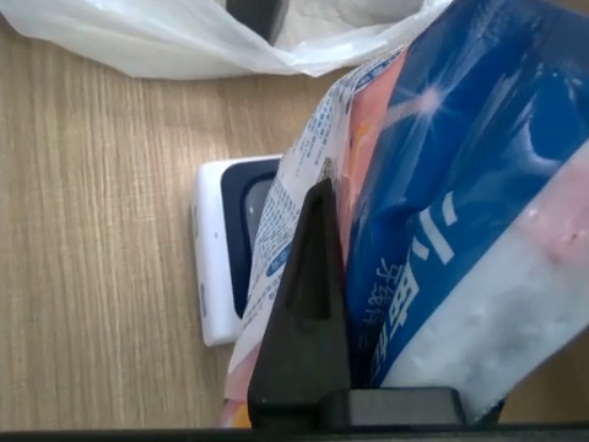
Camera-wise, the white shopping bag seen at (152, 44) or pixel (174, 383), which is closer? pixel (174, 383)
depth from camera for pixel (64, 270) 21.3 cm
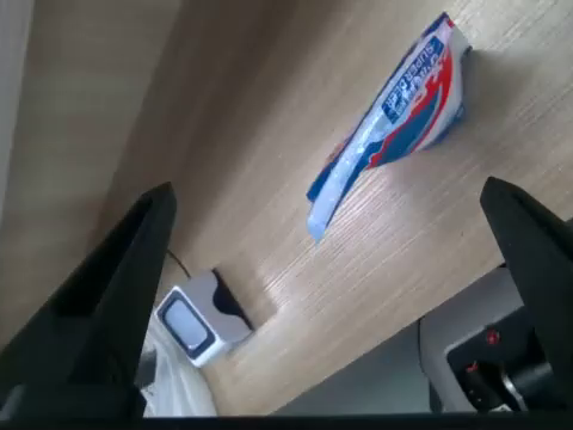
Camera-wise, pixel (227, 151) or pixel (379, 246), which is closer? pixel (379, 246)
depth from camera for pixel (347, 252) 41.9 cm
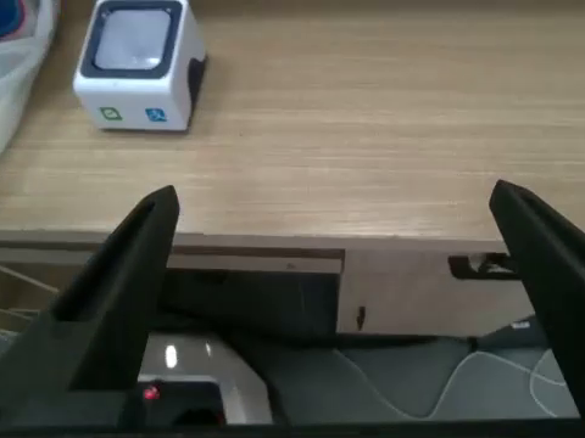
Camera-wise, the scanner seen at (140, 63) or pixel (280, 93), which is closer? the scanner seen at (140, 63)
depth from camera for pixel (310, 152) 36.5 cm
